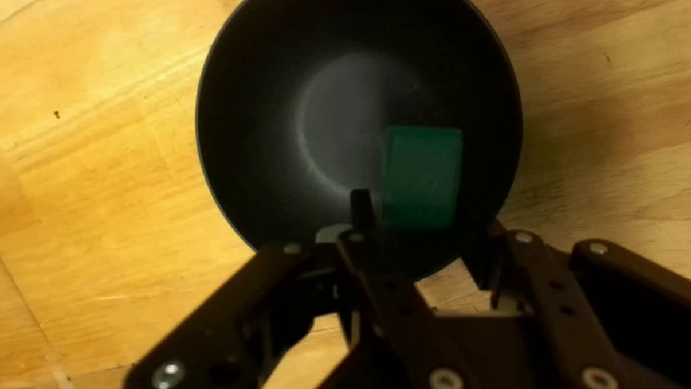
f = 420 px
How far back from the lens is the spot at x=676, y=55? The picture puts the spot at x=676, y=55 at a depth of 23.2 centimetres.
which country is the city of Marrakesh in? Morocco
depth check: the spot at x=30, y=360 beyond the block @ x=422, y=179? True or false? true
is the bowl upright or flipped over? upright
Estimate the distance between the camera and the spot at x=680, y=116. The distance from the camera to the spot at x=680, y=116 is 23.7 centimetres.
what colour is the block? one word Green
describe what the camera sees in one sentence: A dark gripper is over a black bowl with a green block in it, on a light wooden surface.
